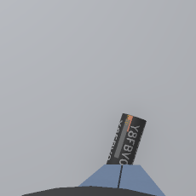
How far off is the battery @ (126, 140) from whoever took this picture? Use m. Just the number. 0.293
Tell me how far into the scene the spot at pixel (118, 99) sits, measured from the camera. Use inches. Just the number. 12.5
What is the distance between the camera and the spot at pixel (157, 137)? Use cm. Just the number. 31.4
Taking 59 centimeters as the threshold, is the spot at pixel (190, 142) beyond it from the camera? no
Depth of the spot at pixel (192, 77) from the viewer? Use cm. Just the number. 31.8
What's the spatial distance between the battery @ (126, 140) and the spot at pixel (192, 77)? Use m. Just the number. 0.082
